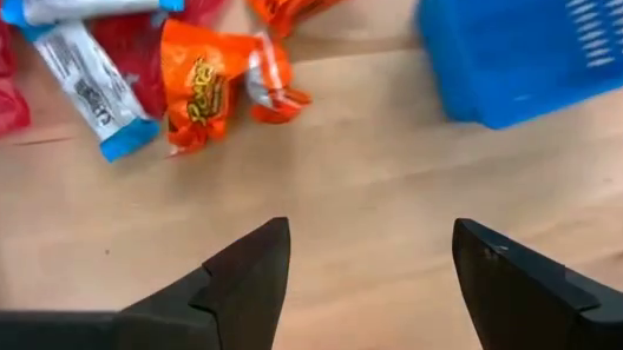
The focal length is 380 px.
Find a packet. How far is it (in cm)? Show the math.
Location: (96, 87)
Edges: (57, 25), (137, 149)
Size in the image = √((137 - 57)² + (149 - 25)²) = 148 px
True size ≈ 8.1 cm
Distance = focal length × true size / size in the image = 380 × 8.1 / 148 = 20.8 cm
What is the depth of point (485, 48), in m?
0.279
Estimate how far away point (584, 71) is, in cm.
28.9
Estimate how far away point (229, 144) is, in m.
0.239
